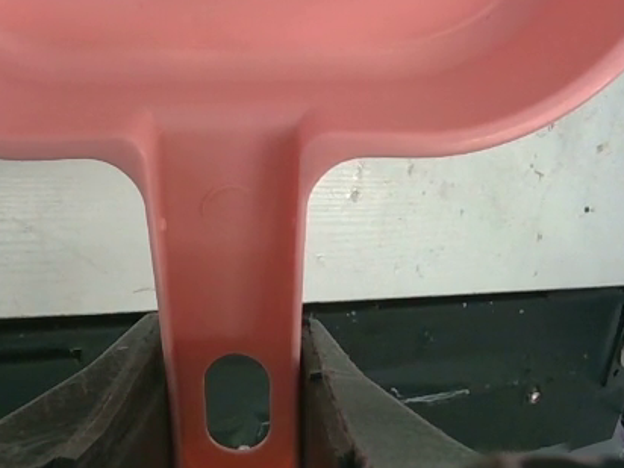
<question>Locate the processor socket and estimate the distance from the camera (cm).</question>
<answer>not found</answer>
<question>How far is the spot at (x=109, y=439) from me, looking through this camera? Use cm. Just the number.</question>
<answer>8.4</answer>
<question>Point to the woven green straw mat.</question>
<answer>no woven green straw mat in view</answer>
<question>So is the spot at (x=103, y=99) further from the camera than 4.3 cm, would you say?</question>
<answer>yes</answer>
